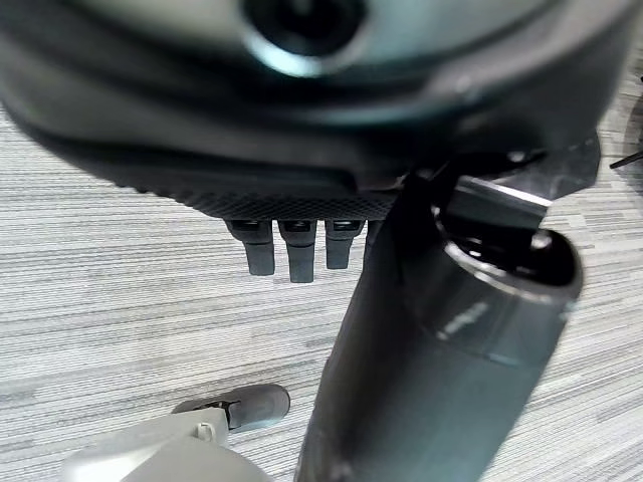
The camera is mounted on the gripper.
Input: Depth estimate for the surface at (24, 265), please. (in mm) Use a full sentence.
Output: The depth at the surface at (24, 265) is 501 mm.
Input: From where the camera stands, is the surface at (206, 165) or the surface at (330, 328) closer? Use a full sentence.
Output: Checking the surface at (206, 165) against the surface at (330, 328), the one with less depth is the surface at (206, 165).
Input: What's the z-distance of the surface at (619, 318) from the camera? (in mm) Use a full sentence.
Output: The surface at (619, 318) has a depth from the camera of 848 mm.
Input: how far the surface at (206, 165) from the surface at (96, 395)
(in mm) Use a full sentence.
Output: Measured in 3D, the distance from the surface at (206, 165) to the surface at (96, 395) is 623 mm.
